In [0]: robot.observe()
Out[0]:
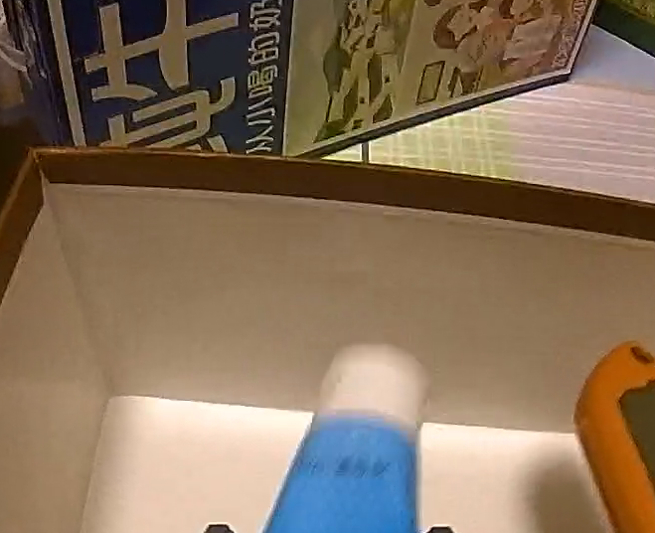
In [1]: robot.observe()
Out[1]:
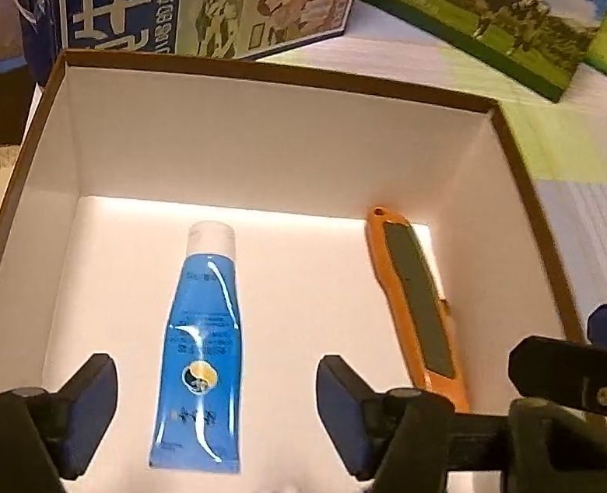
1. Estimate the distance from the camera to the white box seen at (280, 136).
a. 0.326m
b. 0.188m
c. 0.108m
a
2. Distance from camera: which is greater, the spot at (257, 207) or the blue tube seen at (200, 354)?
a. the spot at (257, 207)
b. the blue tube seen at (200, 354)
a
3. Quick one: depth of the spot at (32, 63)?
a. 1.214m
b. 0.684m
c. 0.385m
c
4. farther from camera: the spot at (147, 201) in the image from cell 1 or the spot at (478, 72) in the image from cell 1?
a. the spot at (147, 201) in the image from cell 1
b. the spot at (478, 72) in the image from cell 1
b
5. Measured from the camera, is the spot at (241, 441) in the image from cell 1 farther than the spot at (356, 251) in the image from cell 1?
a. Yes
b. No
b
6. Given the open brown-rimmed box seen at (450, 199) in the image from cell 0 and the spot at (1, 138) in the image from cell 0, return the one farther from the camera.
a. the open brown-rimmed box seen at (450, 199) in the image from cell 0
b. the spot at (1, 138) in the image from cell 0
b
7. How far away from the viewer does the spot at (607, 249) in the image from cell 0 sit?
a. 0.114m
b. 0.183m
b
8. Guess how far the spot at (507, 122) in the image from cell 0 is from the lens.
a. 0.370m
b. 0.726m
a
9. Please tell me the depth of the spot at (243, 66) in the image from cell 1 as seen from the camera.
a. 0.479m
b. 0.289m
b
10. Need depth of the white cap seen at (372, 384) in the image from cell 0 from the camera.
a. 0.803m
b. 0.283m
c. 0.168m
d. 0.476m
c
